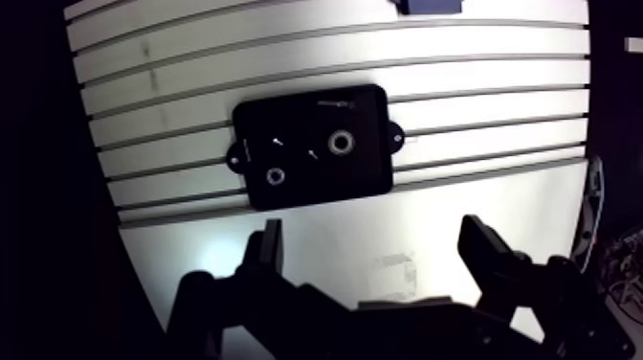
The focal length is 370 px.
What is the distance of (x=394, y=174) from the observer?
51.7 cm

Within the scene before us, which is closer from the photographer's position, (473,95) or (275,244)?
(275,244)

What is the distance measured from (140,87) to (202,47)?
0.345 ft

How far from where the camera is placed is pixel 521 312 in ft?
2.046

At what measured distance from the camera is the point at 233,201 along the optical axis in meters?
0.527

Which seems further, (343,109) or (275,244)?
(343,109)

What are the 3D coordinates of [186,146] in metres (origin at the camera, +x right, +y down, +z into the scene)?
(-0.170, -0.051, 0.493)

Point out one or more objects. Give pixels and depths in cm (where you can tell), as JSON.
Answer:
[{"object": "smaller ring", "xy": [276, 175]}, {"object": "bearing", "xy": [342, 144], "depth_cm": 48.3}, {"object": "black tray", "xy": [368, 177], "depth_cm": 50.0}]

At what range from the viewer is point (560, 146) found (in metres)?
0.506

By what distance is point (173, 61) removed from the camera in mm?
449

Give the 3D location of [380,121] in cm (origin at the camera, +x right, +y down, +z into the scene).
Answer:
(9.5, -8.2, 47.1)

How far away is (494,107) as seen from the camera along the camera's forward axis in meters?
0.479

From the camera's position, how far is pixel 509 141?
50.0 centimetres

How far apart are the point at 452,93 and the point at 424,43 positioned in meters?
0.082

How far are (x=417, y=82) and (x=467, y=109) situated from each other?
86 millimetres

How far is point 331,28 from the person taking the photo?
437 millimetres

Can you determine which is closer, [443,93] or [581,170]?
[443,93]

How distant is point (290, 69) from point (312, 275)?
12.50 inches
